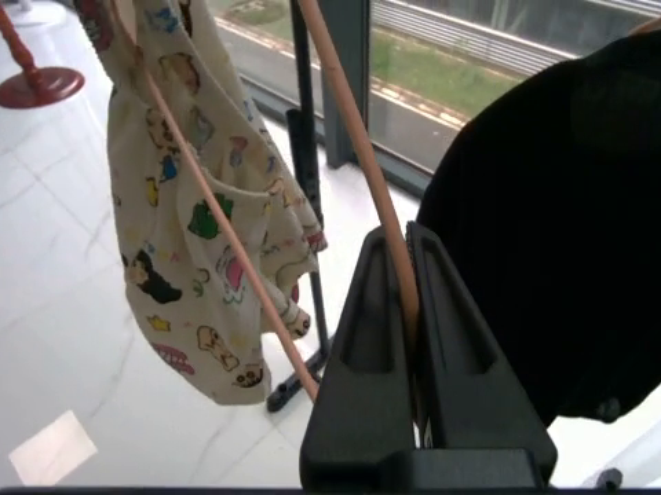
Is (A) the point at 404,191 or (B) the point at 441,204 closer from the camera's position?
(B) the point at 441,204

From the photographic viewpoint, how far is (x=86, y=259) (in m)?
1.505

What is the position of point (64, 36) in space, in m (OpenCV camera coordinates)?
(-1.492, -1.189, 2.584)

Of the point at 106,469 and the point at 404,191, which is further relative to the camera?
the point at 404,191

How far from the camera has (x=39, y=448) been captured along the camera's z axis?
109.3 cm

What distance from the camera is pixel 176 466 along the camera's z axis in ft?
3.481

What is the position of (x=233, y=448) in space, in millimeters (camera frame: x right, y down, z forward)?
(-232, 486, 1085)

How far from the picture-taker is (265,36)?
1.809 metres

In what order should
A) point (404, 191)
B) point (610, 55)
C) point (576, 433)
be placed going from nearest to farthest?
1. point (610, 55)
2. point (576, 433)
3. point (404, 191)

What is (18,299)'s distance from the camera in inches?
55.04

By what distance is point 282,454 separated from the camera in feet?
3.509

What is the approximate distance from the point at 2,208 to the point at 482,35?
1721 mm

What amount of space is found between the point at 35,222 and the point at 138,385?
2.670 feet

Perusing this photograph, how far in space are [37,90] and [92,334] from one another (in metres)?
1.456

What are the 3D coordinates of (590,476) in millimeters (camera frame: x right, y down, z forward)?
(589, 521, 962)

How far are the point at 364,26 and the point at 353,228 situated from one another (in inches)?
25.84

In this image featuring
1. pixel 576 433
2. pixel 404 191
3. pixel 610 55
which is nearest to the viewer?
pixel 610 55

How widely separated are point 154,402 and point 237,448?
0.851 feet

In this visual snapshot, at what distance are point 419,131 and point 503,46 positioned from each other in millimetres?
431

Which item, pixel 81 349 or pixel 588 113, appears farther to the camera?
pixel 81 349

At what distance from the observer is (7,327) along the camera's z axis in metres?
1.328

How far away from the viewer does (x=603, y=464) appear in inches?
38.52

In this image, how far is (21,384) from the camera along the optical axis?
1210 mm
